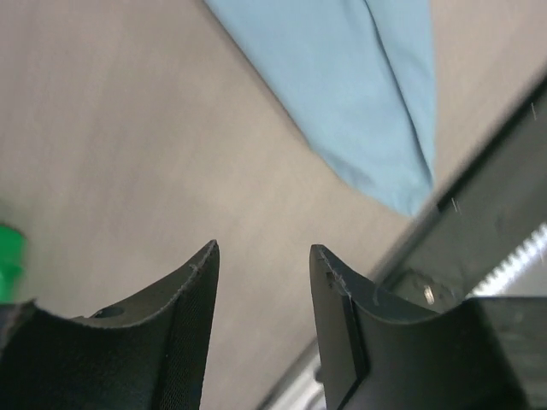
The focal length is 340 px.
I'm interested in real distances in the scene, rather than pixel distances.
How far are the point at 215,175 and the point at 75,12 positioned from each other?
169 mm

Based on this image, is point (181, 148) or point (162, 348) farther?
point (181, 148)

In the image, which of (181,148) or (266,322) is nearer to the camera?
(181,148)

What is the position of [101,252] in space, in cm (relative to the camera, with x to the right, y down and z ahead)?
(-18.3, 4.8, 35.2)

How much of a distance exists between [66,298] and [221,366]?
0.674 feet

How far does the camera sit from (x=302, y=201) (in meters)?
0.335

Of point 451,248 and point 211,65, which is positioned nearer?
point 211,65

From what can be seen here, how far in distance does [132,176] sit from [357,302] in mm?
288

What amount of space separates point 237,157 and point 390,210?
6.45 inches

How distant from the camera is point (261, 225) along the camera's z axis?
34.5cm

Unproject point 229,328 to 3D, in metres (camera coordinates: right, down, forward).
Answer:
(-0.054, 0.147, 0.405)

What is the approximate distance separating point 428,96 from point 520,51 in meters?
0.082

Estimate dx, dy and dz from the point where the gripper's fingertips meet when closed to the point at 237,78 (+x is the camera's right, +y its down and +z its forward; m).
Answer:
(-0.028, -0.127, 0.134)

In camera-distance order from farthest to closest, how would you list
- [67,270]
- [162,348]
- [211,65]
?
[67,270] > [211,65] > [162,348]

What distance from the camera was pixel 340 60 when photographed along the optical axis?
0.271 meters

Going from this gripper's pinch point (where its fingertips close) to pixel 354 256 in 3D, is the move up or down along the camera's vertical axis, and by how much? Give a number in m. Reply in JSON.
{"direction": "down", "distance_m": 0.036}

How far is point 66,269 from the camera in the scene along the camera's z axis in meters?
0.360

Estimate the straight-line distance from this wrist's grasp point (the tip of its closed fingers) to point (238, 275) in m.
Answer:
0.232

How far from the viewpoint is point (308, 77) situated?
0.904ft

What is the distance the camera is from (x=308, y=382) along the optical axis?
1.471 ft

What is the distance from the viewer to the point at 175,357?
0.244 feet

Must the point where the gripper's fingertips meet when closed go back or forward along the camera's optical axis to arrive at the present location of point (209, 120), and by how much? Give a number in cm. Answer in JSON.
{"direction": "forward", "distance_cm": 14.8}

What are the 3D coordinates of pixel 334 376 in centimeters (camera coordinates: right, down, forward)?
(1.7, 4.8, 9.4)

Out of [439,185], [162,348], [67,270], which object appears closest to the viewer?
[162,348]

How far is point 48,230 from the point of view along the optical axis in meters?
0.339

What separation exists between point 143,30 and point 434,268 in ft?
1.211

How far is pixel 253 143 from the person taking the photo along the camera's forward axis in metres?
0.308
